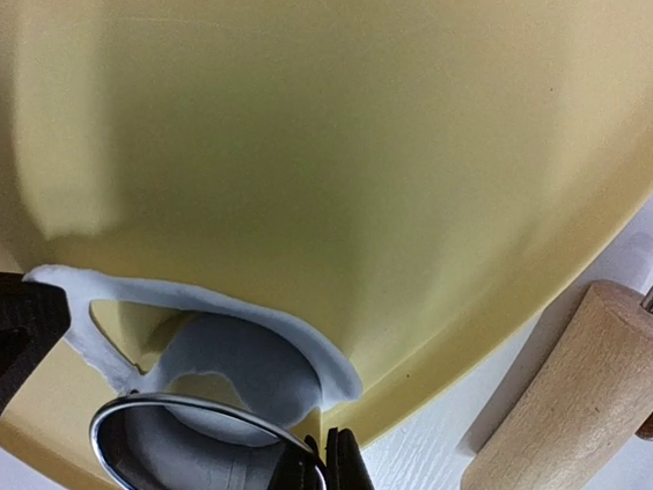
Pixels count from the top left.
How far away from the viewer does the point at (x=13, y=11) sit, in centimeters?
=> approximately 6.6 cm
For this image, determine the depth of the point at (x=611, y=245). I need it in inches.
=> approximately 4.1 in
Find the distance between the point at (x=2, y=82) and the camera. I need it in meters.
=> approximately 0.075 m
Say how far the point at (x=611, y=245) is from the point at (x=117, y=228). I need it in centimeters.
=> approximately 14.3 cm
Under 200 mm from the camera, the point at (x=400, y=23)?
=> yes
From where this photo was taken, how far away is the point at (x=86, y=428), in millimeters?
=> approximately 131 mm
